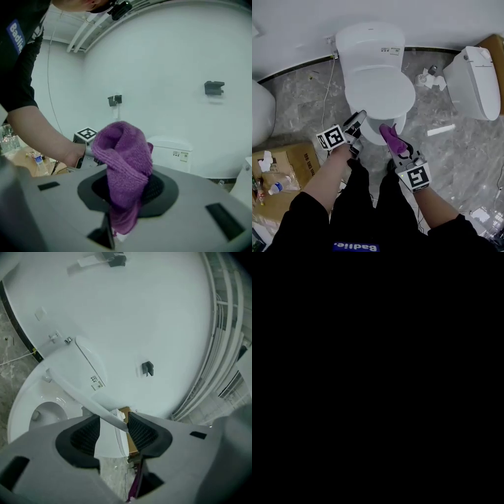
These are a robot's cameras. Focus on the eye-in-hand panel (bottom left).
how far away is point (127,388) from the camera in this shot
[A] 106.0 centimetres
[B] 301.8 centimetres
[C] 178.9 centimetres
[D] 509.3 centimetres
A
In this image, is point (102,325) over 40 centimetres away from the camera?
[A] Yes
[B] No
A
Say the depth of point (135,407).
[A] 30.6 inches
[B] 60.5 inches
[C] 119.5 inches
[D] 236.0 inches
B
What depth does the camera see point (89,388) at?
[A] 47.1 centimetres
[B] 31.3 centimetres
A
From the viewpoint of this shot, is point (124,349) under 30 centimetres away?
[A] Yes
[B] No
B
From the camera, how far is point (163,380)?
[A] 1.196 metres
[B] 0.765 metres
A
